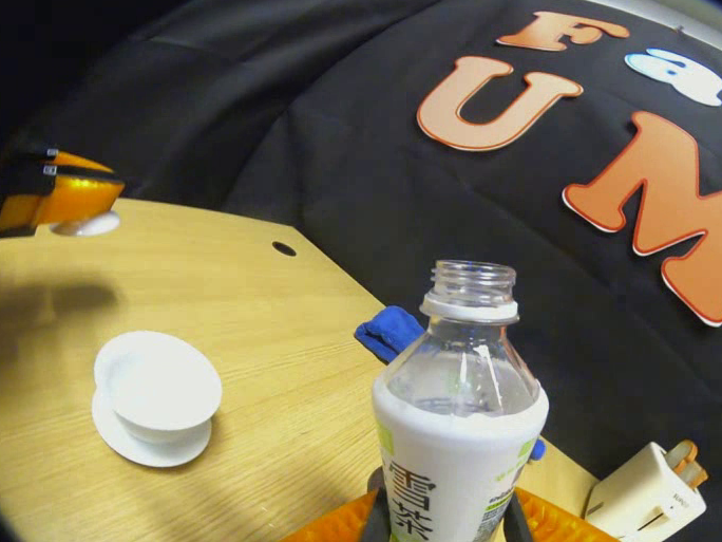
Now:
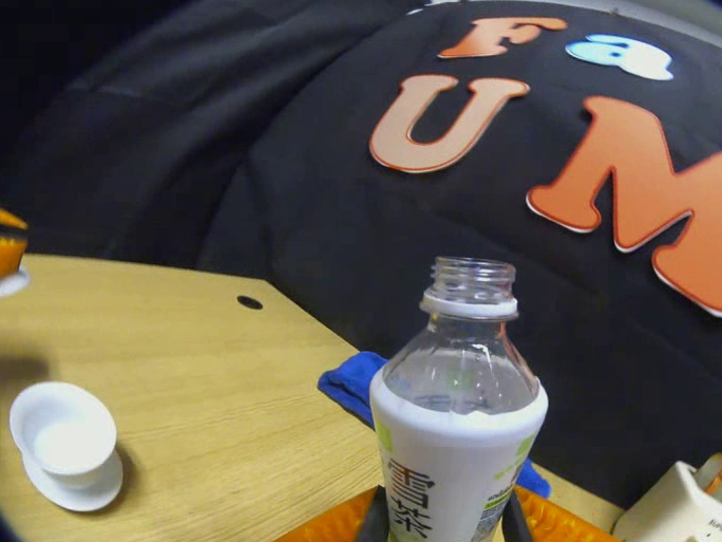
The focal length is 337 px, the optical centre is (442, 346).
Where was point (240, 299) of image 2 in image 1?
[274, 245]
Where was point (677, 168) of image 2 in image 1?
[702, 192]
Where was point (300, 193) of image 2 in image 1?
[341, 151]
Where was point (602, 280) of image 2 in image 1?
[615, 275]
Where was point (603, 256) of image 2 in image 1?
[620, 255]
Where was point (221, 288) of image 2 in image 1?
[254, 233]
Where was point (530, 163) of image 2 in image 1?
[571, 161]
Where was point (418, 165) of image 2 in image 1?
[464, 143]
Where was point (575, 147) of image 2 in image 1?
[616, 155]
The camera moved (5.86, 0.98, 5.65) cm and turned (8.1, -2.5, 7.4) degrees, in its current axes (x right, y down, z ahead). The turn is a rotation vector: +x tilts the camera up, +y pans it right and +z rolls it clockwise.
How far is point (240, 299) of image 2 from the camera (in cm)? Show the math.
In image 1: (274, 245)
Lens distortion: too large to triangulate
Depth by eye ≈ 54.8 cm
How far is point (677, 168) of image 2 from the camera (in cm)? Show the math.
In image 1: (702, 192)
Lens distortion: too large to triangulate
Depth by eye ≈ 33.6 cm
